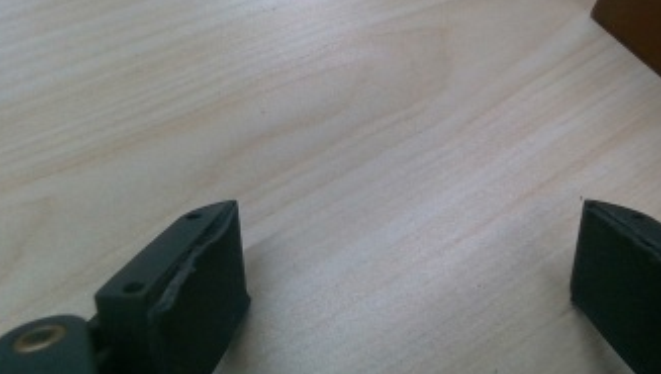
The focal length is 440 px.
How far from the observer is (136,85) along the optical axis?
14.1 cm

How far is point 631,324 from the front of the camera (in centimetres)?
7.1

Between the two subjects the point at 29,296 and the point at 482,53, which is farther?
the point at 482,53

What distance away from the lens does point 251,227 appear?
0.115 m

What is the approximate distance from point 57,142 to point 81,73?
0.086ft

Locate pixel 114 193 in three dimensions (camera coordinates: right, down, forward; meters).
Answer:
(-0.058, 0.002, 0.123)

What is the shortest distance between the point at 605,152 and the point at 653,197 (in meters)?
0.018

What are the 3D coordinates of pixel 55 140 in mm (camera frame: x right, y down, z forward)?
(-79, -13, 133)

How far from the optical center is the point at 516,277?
10.4 cm

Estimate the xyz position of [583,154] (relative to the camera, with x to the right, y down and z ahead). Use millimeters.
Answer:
(73, -9, 120)

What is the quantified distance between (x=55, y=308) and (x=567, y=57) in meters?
0.163

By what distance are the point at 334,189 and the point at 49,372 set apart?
0.078 metres

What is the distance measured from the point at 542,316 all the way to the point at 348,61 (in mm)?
94

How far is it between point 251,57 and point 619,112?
116mm

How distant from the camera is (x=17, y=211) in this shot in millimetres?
121

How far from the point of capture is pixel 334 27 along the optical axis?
0.151 m

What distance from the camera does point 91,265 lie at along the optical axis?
11.2 cm

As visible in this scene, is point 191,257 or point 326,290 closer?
point 191,257

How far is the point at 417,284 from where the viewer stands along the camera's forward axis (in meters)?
0.105

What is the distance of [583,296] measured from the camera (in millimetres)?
91

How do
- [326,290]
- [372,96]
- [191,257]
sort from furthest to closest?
1. [372,96]
2. [326,290]
3. [191,257]

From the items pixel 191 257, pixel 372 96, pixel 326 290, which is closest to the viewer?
pixel 191 257

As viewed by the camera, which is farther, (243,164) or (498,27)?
(498,27)
